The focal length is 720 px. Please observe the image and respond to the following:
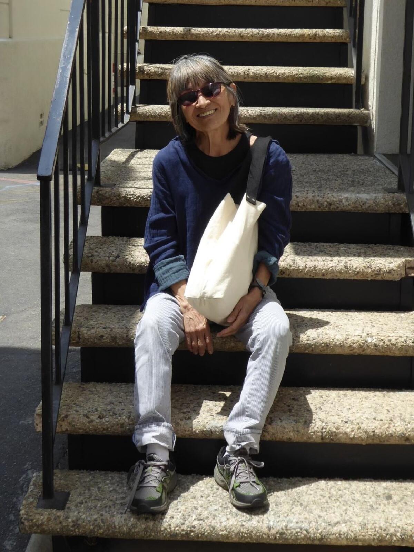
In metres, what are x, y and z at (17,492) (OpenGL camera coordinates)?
(-0.68, -0.78, -2.60)

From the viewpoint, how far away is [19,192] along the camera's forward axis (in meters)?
7.71

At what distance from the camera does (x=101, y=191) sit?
3156 millimetres

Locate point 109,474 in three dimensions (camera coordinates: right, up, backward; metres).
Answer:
(-0.33, -0.67, -2.44)

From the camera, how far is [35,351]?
12.5 ft

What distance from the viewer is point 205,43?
14.4 feet

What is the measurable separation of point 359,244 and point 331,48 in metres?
1.74

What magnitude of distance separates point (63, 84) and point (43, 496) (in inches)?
52.7

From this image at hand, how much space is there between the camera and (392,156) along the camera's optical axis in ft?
13.7

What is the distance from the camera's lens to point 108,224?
3246 millimetres

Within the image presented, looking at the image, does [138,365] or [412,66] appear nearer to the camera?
[138,365]

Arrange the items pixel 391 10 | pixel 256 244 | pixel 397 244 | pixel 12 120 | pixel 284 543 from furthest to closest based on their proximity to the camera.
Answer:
1. pixel 12 120
2. pixel 391 10
3. pixel 397 244
4. pixel 256 244
5. pixel 284 543

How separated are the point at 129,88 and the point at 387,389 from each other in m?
2.20

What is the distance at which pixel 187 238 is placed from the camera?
8.66 ft

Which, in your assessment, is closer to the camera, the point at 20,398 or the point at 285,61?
the point at 20,398

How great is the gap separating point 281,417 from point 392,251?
1.02 m

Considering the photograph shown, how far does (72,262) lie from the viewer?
112 inches

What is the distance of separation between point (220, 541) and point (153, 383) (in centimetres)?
53

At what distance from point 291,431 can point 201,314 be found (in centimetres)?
50

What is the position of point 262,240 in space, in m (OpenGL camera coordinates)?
(0.20, 0.13, -2.62)

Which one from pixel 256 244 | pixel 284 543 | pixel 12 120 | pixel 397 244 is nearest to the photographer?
pixel 284 543

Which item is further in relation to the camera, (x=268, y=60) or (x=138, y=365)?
(x=268, y=60)

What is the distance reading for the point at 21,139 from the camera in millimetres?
9547
